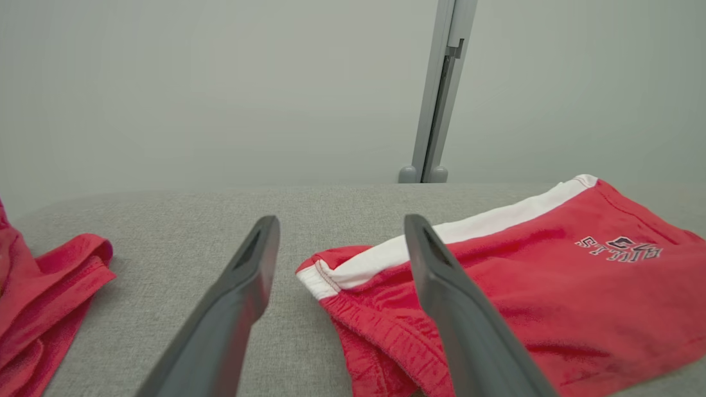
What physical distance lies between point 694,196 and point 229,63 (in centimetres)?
73.8

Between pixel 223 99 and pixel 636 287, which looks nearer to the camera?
pixel 636 287

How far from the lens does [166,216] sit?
30.5 cm

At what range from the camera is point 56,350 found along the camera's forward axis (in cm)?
17.1

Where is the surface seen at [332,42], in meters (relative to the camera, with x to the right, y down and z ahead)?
(-0.037, -0.282, 0.570)

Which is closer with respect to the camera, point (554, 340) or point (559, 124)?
point (554, 340)

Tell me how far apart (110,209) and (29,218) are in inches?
3.75

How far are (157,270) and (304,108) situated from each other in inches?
18.09

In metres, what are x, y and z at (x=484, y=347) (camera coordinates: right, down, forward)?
(0.026, 0.029, 0.061)

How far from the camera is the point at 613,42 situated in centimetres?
61.7

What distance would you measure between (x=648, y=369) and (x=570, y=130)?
0.695 metres

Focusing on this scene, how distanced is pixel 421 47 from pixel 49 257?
60.6 centimetres

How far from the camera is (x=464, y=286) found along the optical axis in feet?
0.247

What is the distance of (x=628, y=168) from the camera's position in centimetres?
78.5

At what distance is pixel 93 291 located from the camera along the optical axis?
0.618ft

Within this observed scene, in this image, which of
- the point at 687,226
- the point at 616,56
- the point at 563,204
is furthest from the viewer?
the point at 616,56

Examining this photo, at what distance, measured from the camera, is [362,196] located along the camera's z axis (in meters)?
0.358

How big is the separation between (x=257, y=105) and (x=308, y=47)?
0.478 feet

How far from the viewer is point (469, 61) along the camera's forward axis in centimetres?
61.2

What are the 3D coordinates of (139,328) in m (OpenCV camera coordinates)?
(-0.133, 0.081, 0.191)

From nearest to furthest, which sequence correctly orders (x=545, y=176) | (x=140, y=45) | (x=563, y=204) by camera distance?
(x=563, y=204) → (x=140, y=45) → (x=545, y=176)

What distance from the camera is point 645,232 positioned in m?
0.264
